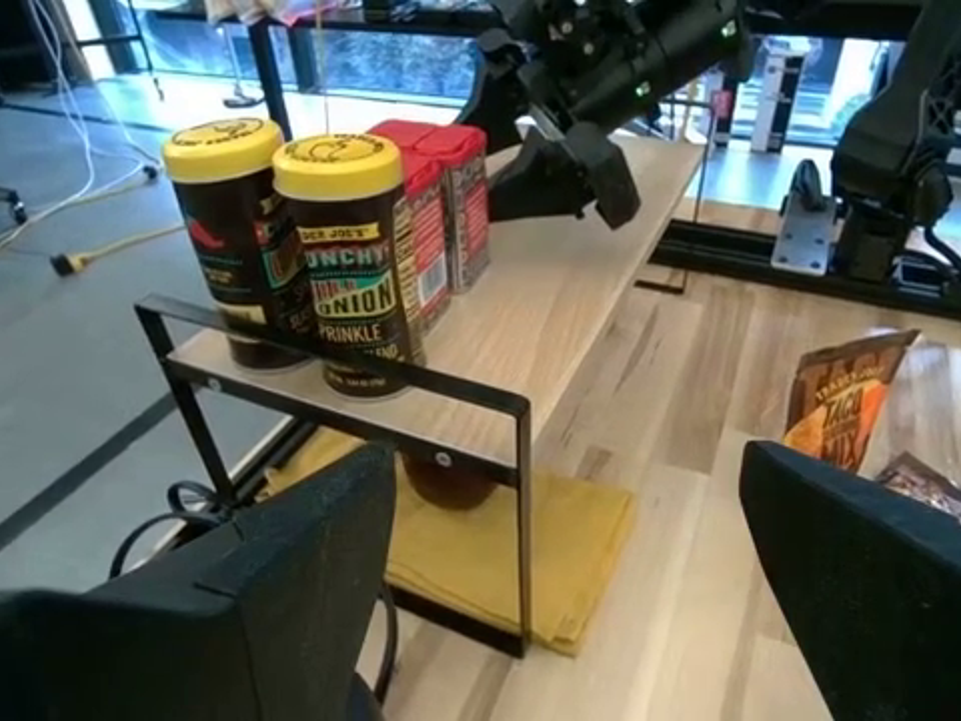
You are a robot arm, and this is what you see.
Quick one: left or right to back the gripper off from the yellow-lidded spice jar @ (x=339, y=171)?
[A] left
[B] right
=> [B]
To reach the yellow-lidded spice jar, which vertical direction in the picture must the yellow cloth @ (x=449, y=563) travel?
[A] down
[B] up
=> [B]
In the frame, are the jaws right or left of the yellow cloth @ (x=449, y=563)?
[A] right
[B] left
=> [A]
Destination is the yellow-lidded spice jar. Moving the yellow cloth @ (x=449, y=563) there: closer to the camera or farther from the camera?
[A] farther
[B] closer
=> [B]
